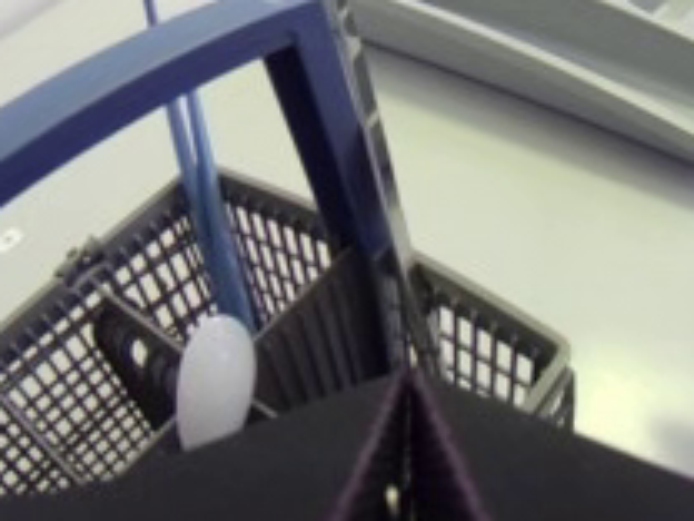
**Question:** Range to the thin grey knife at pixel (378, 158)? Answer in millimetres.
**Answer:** 201 mm.

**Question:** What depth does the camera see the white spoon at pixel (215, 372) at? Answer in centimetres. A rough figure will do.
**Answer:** 19 cm.

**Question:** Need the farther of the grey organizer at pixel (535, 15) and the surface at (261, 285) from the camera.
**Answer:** The grey organizer at pixel (535, 15).

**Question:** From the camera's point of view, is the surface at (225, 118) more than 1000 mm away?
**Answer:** No.

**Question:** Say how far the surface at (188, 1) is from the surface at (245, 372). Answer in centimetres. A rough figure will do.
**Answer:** 50 cm.

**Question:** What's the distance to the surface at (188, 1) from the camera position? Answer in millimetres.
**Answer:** 612 mm.

